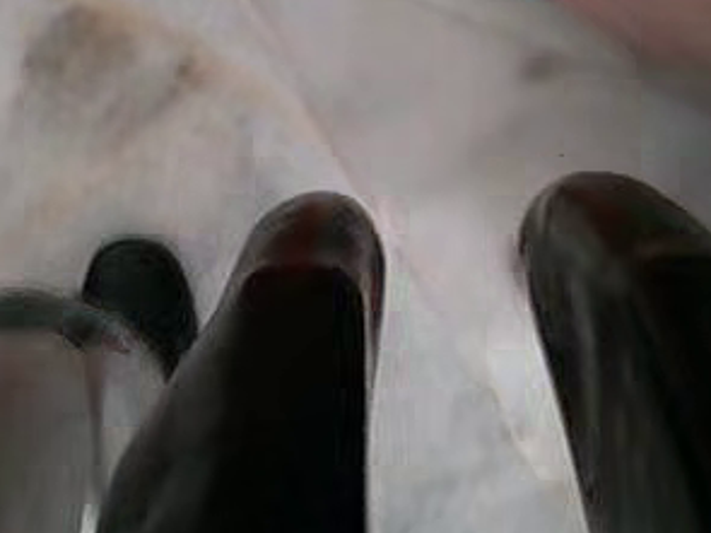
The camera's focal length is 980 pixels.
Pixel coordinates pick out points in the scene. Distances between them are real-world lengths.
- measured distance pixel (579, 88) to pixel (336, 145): 17.2 cm
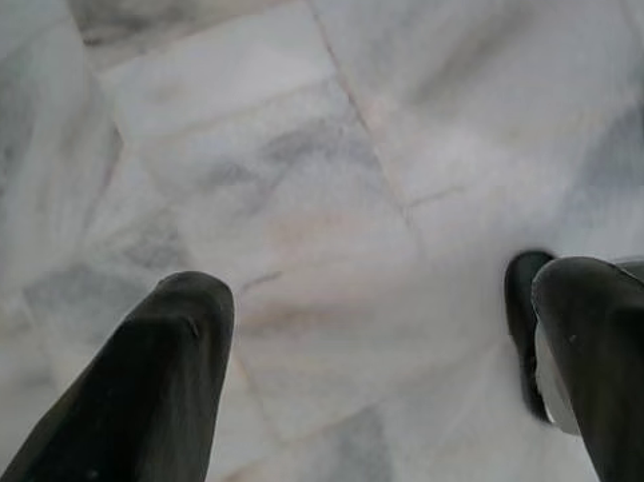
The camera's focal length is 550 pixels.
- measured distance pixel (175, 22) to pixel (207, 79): 9.1 cm
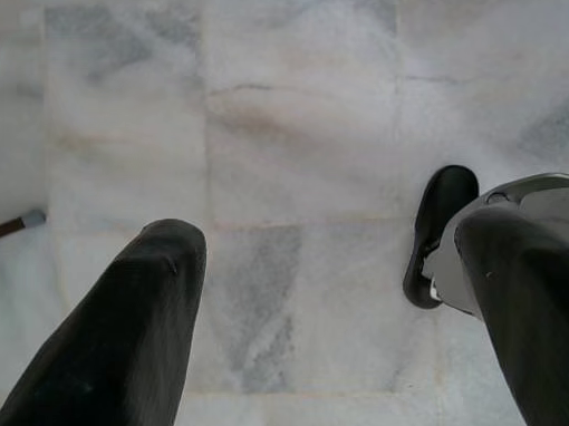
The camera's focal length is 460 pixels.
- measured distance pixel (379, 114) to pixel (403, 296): 25.0 cm
